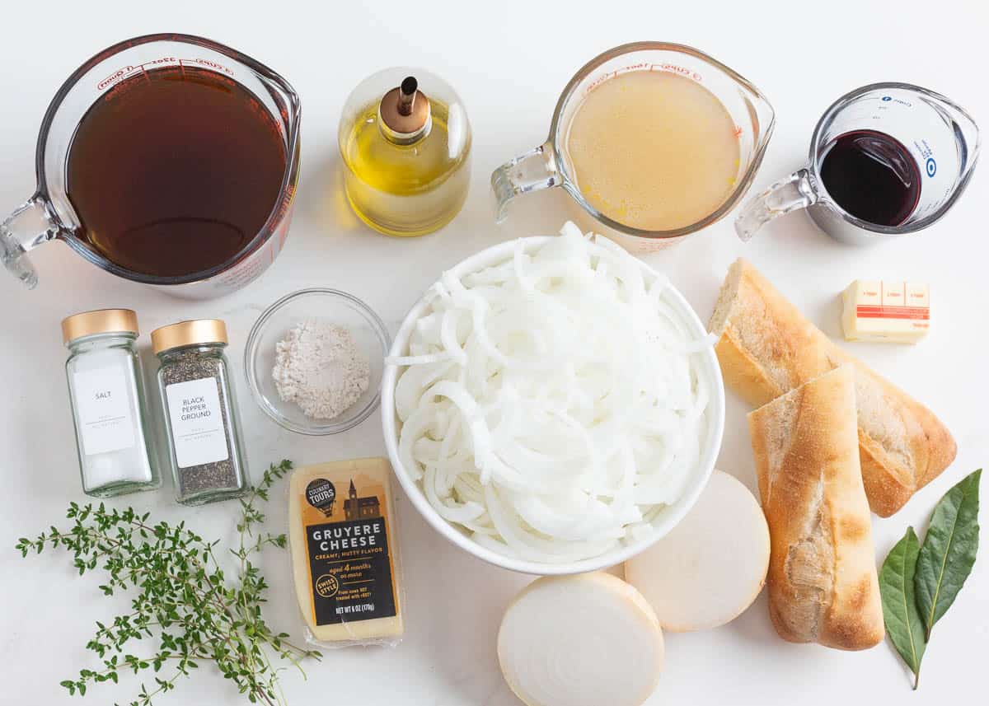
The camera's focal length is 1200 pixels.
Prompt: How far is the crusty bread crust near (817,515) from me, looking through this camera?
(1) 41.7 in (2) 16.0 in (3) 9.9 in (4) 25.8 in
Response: (4)

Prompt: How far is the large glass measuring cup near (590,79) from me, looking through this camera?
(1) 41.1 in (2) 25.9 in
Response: (2)

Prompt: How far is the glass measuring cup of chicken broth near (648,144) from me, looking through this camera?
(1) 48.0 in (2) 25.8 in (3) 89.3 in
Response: (2)

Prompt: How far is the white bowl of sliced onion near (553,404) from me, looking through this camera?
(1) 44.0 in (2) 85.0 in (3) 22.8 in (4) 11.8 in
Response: (3)

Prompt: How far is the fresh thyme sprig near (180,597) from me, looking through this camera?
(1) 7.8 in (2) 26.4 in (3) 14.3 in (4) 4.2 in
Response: (2)

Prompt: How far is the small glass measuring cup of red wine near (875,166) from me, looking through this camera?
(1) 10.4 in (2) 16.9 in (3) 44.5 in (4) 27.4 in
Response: (4)

